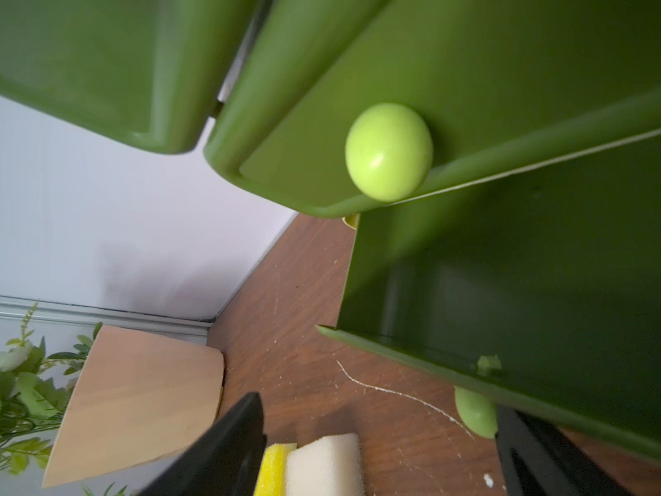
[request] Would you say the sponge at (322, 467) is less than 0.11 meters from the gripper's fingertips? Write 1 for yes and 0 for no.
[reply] 0
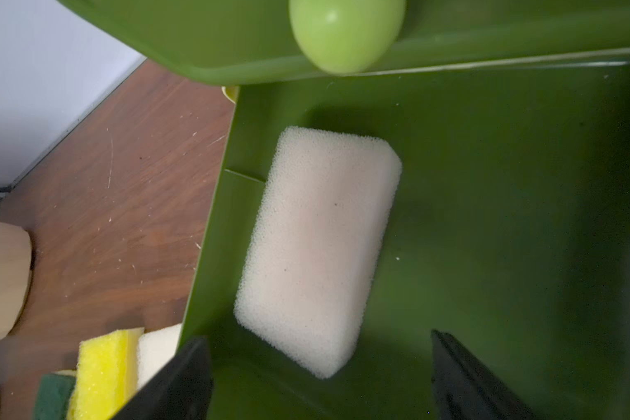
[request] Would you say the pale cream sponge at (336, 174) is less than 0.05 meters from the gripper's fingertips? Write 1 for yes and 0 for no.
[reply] 0
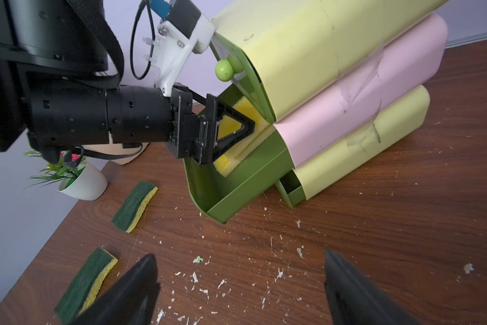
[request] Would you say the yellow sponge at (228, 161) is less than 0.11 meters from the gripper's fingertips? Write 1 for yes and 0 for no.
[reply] 0
